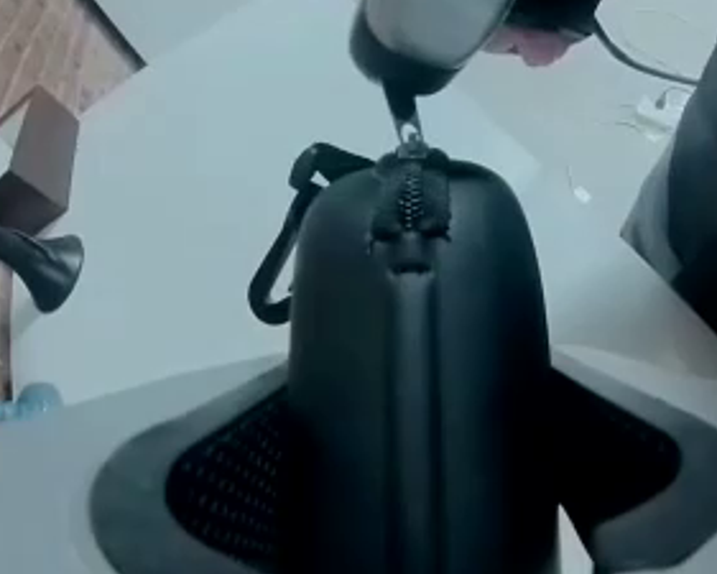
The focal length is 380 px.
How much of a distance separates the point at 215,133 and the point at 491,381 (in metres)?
0.432

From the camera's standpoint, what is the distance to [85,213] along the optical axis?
0.450 meters

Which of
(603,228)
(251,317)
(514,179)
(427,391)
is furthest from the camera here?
(251,317)

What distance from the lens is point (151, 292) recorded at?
1.219ft

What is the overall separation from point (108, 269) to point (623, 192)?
1.146 metres

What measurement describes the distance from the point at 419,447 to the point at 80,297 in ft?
1.484

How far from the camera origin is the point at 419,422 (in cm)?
8.4

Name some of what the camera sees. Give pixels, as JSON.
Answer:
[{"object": "black glasses case", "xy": [412, 368]}]

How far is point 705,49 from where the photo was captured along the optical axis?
87.7 centimetres

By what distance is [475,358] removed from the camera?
0.285 feet

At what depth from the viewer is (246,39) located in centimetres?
47.6

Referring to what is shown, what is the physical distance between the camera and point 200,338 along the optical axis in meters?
0.337

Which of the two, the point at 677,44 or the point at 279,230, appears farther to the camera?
the point at 677,44

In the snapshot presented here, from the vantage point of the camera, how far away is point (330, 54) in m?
0.406

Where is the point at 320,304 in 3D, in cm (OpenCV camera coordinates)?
(-1.0, 0.5, 10.0)

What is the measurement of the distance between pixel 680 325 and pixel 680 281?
4.2 centimetres

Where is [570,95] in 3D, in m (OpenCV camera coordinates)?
(0.692, -0.595, 1.025)
